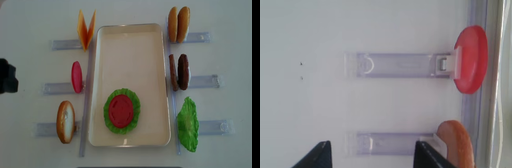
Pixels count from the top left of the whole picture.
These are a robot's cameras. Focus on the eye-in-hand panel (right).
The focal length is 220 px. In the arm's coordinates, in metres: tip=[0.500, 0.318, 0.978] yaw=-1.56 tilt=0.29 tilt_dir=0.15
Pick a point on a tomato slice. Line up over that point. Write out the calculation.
Tomato slice: pixel (471, 59)
Going straight down, the gripper lands at: (376, 105)
Error right in the picture: about 0.103 m
Error up in the picture: about 0.058 m
Picture right, in the arm's axes = (cos(yaw), sin(yaw)) = (cos(-1.56), sin(-1.56)) = (0.011, -1.000)
Picture up, in the arm's axes = (-sin(yaw), cos(yaw)) = (1.000, 0.011)
Move = error right * picture right + error up * picture up = 0.103 * (0.011, -1.000) + 0.058 * (1.000, 0.011) = (0.059, -0.102) m
Target = tip + move = (0.500, 0.318) + (0.059, -0.102) = (0.559, 0.216) m
Length of the move = sqrt(0.059^2 + (-0.102)^2) = 0.118 m
Lined up before the move (within 0.02 m)? 0.118 >= 0.02, so no
